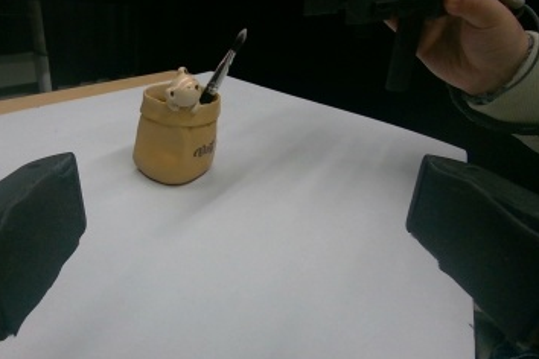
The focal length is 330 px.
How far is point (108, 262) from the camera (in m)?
0.228
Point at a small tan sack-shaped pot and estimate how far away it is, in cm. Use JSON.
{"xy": [177, 137], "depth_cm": 29.6}
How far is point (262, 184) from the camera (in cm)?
34.9
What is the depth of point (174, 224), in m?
0.273
